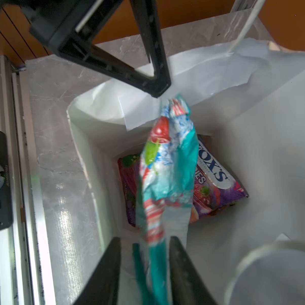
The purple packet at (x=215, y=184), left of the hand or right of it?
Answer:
right
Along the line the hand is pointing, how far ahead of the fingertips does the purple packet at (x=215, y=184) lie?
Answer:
approximately 13.8 cm
